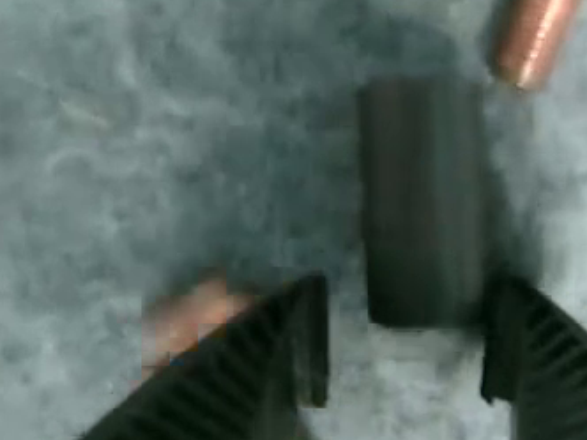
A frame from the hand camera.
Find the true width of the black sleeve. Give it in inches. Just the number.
0.8

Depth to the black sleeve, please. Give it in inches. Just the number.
4.5

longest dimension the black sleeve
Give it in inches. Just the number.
1.4

